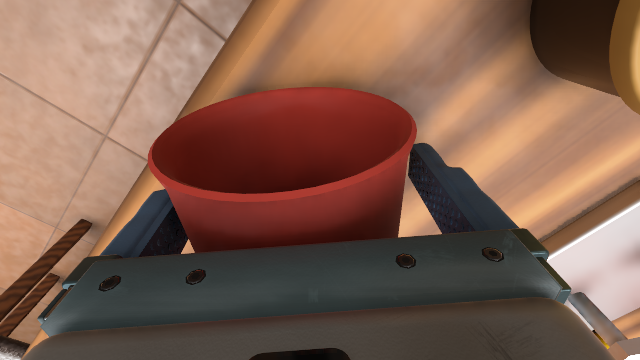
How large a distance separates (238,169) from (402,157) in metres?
0.10

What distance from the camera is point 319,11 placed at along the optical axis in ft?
0.45

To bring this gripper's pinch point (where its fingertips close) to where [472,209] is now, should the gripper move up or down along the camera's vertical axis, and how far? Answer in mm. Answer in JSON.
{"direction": "down", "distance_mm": 17}

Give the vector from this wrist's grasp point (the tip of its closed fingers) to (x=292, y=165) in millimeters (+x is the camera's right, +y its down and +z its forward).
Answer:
(-10, -2, 10)

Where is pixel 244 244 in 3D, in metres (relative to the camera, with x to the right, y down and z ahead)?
(-0.022, 0.019, 0.086)

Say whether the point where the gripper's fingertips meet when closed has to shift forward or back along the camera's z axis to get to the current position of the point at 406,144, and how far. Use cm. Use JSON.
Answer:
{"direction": "back", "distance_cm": 7.2}

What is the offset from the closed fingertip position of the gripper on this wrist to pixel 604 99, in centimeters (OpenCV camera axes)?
(16.6, -3.8, 0.1)

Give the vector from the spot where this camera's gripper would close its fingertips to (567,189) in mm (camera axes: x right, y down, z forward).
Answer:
(171, 13, 32)

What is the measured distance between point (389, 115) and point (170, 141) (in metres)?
0.09

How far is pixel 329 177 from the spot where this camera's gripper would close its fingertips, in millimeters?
17

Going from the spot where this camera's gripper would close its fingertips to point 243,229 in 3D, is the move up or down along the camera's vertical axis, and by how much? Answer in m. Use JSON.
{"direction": "down", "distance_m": 0.021}

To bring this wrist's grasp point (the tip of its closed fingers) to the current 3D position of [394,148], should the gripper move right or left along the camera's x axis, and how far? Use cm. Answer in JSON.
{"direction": "right", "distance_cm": 3.7}

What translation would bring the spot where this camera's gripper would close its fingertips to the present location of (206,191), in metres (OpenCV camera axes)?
(-0.024, 0.010, -0.087)

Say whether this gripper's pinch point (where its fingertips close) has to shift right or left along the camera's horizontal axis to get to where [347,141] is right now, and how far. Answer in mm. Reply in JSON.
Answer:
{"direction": "right", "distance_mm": 21}

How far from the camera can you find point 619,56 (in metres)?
0.10

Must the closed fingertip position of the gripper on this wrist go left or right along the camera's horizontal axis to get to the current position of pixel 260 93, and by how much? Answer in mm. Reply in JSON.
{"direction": "left", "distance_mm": 24}

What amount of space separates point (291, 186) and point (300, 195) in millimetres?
108

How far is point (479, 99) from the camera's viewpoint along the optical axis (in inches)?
6.38

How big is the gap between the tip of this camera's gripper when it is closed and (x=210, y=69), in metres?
0.08

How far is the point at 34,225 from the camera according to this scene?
114.4 cm
